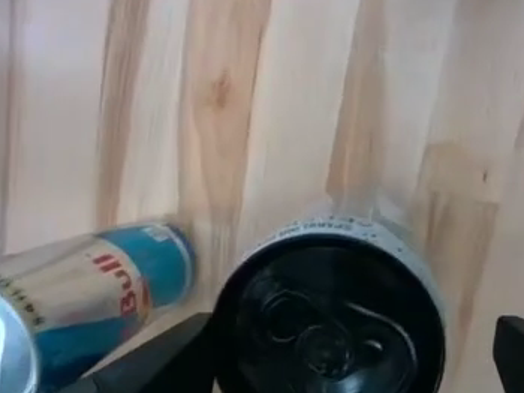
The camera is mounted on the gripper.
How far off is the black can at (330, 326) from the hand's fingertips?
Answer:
7 mm
